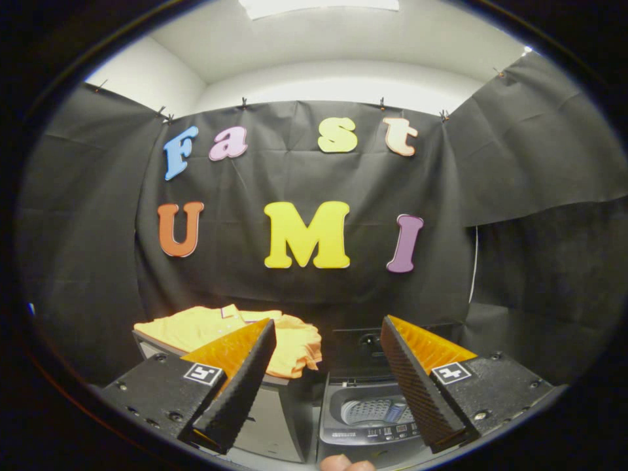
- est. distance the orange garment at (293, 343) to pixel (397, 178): 86.9 centimetres
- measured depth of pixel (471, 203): 73.5 centimetres
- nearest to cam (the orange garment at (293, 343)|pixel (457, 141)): the orange garment at (293, 343)
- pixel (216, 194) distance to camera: 93.5 centimetres
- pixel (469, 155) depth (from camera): 71.3 centimetres
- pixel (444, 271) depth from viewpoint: 83.8 centimetres
